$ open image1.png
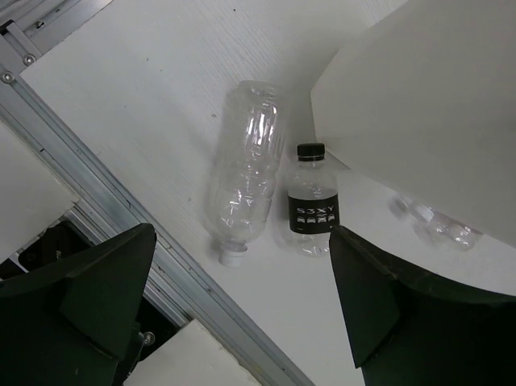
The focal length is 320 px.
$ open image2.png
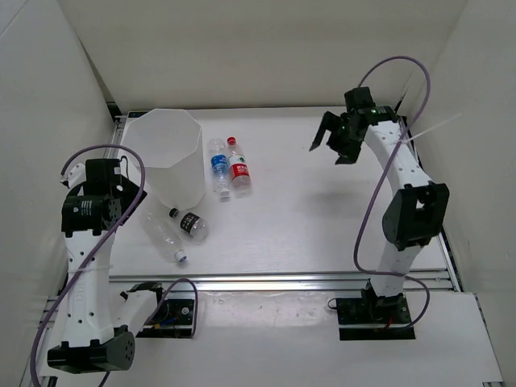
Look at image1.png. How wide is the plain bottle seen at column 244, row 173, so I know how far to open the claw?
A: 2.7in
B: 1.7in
A
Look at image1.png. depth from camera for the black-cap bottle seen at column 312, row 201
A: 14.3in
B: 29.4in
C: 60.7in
A
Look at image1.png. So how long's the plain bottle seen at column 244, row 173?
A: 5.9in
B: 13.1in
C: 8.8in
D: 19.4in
C
